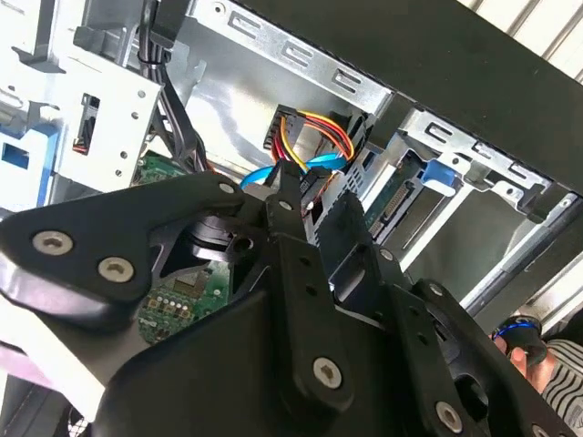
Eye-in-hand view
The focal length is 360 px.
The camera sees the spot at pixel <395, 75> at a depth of 0.138 m.
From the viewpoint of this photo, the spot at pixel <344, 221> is 0.137 m away.
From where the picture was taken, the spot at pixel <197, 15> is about 0.133 m away.
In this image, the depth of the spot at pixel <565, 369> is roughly 0.668 m.
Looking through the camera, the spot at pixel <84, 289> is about 0.061 m away.
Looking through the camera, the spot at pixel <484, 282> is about 0.200 m away.
